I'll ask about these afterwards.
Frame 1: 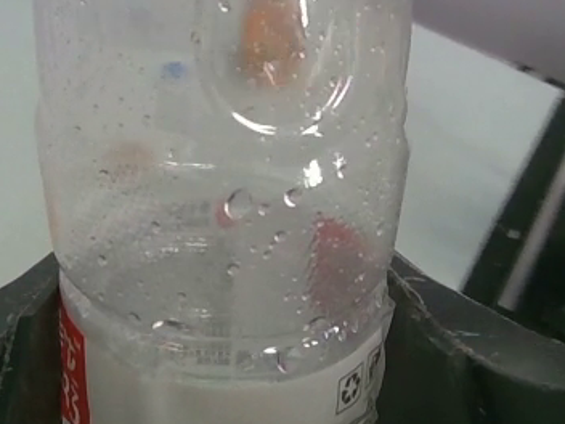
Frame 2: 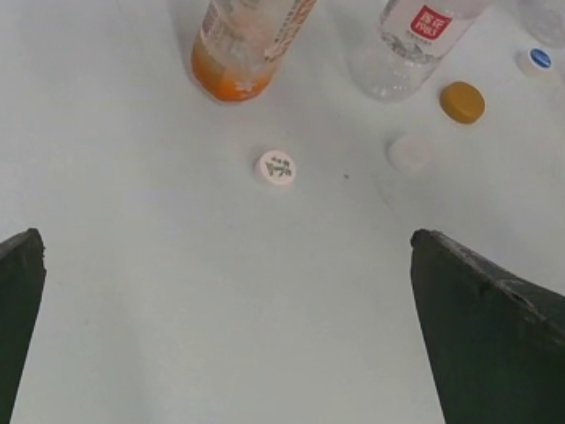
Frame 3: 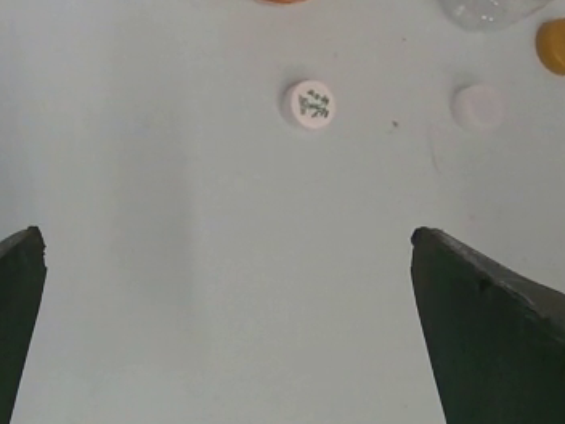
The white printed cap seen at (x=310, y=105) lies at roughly 36.5 cm from the camera.
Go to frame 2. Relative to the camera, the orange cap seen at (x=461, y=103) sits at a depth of 56.6 cm.
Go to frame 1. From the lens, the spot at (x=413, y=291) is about 10.7 cm away.
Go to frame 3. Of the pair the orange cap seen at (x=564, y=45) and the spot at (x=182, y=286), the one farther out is the orange cap seen at (x=564, y=45).
